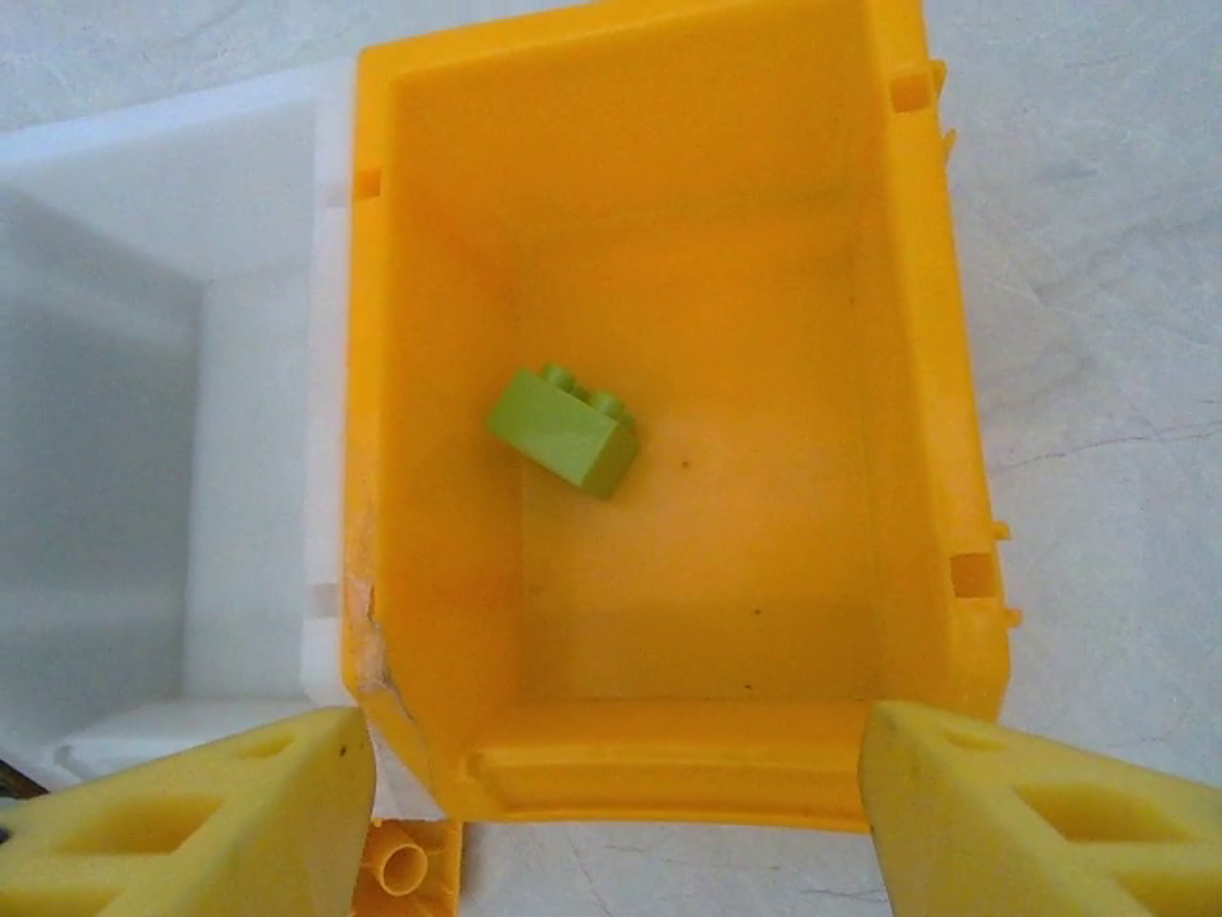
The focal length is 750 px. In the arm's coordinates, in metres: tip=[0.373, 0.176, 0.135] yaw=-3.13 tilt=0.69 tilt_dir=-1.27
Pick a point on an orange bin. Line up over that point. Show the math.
Orange bin: pixel (680, 201)
Going straight down, the gripper lands at: (712, 671)
Offset right in the picture ≈ -0.002 m
Offset up in the picture ≈ 0.131 m
Picture right, in the arm's axes = (cos(yaw), sin(yaw)) = (cos(-3.13), sin(-3.13)) = (-1.000, -0.012)
Picture up, in the arm's axes = (-sin(yaw), cos(yaw)) = (0.012, -1.000)
Move = offset right * picture right + offset up * picture up = -0.002 * (-1.000, -0.012) + 0.131 * (0.012, -1.000) = (0.004, -0.131) m
Target = tip + move = (0.373, 0.176) + (0.004, -0.131) = (0.377, 0.045) m
Distance to move = sqrt(0.004^2 + (-0.131)^2) = 0.131 m
Lined up before the move (within 0.02 m)? 0.131 >= 0.02, so no
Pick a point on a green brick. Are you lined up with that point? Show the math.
Green brick: pixel (575, 430)
Going straight down, the gripper lands at: (712, 671)
Offset right in the picture ≈ -0.028 m
Offset up in the picture ≈ 0.060 m
Picture right, in the arm's axes = (cos(yaw), sin(yaw)) = (cos(-3.13), sin(-3.13)) = (-1.000, -0.012)
Picture up, in the arm's axes = (-sin(yaw), cos(yaw)) = (0.012, -1.000)
Move = offset right * picture right + offset up * picture up = -0.028 * (-1.000, -0.012) + 0.060 * (0.012, -1.000) = (0.029, -0.060) m
Target = tip + move = (0.373, 0.176) + (0.029, -0.060) = (0.402, 0.116) m
Distance to move = sqrt(0.029^2 + (-0.060)^2) = 0.067 m
Lined up (within 0.02 m)? 0.067 >= 0.02, so no
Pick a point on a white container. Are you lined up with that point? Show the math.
White container: pixel (176, 230)
Going straight down, the gripper lands at: (712, 671)
Offset right in the picture ≈ -0.155 m
Offset up in the picture ≈ 0.132 m
Picture right, in the arm's axes = (cos(yaw), sin(yaw)) = (cos(-3.13), sin(-3.13)) = (-1.000, -0.012)
Picture up, in the arm's axes = (-sin(yaw), cos(yaw)) = (0.012, -1.000)
Move = offset right * picture right + offset up * picture up = -0.155 * (-1.000, -0.012) + 0.132 * (0.012, -1.000) = (0.157, -0.130) m
Target = tip + move = (0.373, 0.176) + (0.157, -0.130) = (0.530, 0.046) m
Distance to move = sqrt(0.157^2 + (-0.130)^2) = 0.204 m
Lined up (within 0.02 m)? 0.204 >= 0.02, so no
